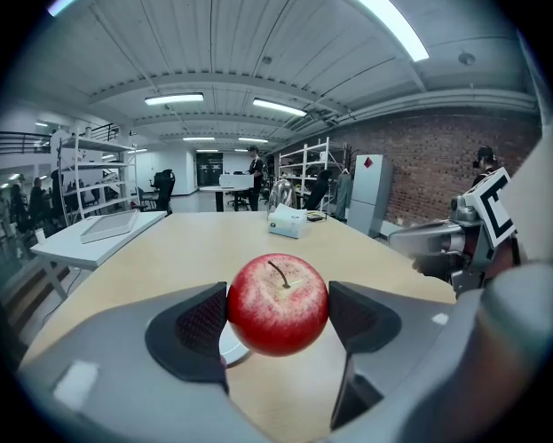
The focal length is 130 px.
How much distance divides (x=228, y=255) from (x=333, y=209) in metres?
3.176

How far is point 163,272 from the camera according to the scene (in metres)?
0.264

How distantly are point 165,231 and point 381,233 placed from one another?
313.5cm

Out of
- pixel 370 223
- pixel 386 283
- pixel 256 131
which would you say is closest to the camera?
pixel 386 283

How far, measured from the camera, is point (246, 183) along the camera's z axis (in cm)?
241.0

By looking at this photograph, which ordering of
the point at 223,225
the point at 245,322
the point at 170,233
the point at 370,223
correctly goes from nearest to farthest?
the point at 245,322, the point at 170,233, the point at 223,225, the point at 370,223

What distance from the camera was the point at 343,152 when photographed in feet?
9.401

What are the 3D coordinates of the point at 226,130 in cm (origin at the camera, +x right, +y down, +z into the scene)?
(-182.4, -334.8, 417.4)

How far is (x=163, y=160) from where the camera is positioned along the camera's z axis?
4310mm

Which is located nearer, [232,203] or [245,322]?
[245,322]

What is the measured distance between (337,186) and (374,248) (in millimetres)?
2554

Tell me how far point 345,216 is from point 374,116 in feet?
7.234

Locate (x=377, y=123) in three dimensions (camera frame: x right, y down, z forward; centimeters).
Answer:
(206.5, -198.5, 196.5)

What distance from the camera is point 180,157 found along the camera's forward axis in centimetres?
451.8

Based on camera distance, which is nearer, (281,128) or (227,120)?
(227,120)

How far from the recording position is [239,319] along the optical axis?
7.0 centimetres

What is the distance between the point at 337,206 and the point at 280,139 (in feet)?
12.416

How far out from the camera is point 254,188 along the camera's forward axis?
258.6cm

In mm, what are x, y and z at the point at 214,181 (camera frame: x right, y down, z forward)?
(-2365, -1517, 4721)

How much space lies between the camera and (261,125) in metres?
3.934

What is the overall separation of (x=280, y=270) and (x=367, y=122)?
360.1 cm

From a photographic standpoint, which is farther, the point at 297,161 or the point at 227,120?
the point at 297,161

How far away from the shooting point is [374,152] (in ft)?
7.249
